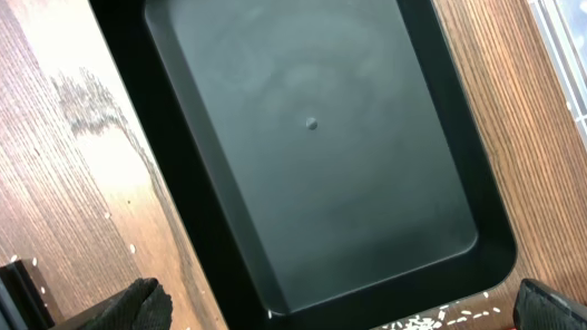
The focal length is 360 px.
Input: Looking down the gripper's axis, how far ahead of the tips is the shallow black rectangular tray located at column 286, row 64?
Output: 7.4 in
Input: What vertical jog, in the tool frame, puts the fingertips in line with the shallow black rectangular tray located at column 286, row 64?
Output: up 1.1 in
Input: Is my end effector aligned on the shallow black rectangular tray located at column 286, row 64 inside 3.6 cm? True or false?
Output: false
